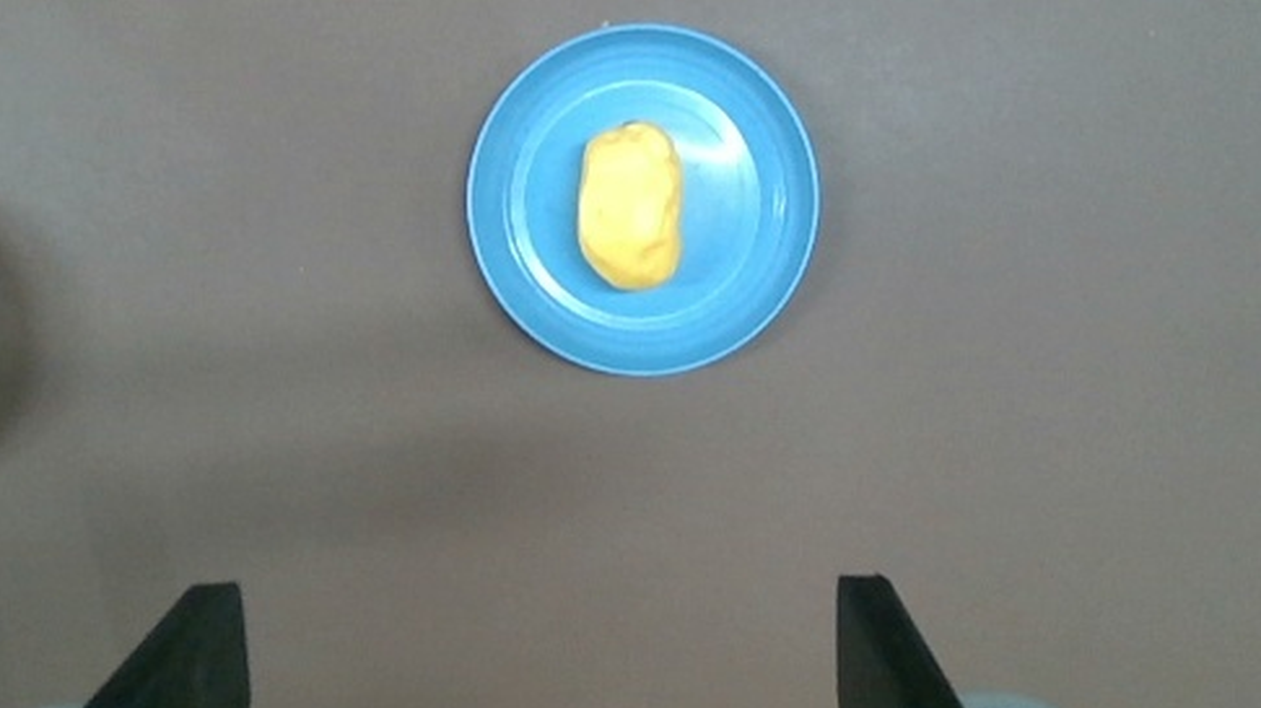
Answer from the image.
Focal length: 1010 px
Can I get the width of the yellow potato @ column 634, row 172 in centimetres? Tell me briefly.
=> Probably around 5.4 cm.
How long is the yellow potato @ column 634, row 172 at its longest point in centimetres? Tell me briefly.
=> Around 9.0 cm long.
